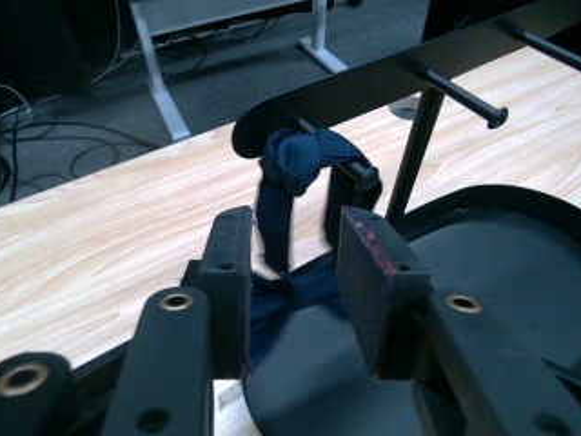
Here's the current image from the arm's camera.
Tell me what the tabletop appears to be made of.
Light wood or wood-look laminate
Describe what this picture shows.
A dark two-jawed gripper is positioned in front of a knotted strip of cloth hanging on a peg of a black rack, which stands on a table with cables and table legs on the floor behind it.
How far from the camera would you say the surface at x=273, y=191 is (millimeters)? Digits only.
145
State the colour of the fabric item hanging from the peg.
The fabric item is dark navy blue.
